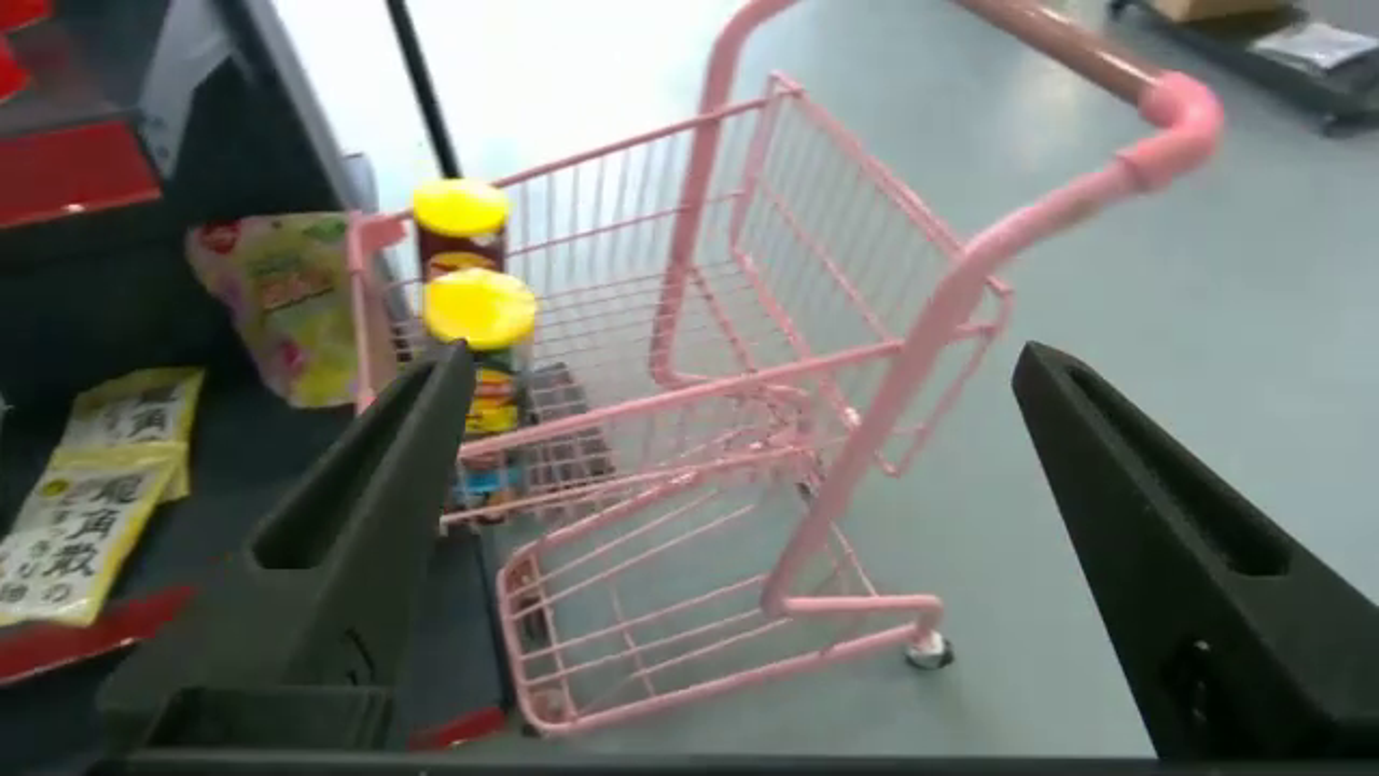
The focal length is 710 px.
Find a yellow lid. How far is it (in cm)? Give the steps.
Location: (481, 302)
Opposite edges: (426, 305), (535, 313)
Apparent size = sqrt((535 - 426)^2 + (313 - 305)^2) = 109 px
Physical size ≈ 6.5 cm
Distance from the camera = focal length * physical size / apparent size = 710 * 6.5 / 109 = 42.3 cm
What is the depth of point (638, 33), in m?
2.556
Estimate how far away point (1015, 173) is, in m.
2.014
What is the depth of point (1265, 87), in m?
2.223
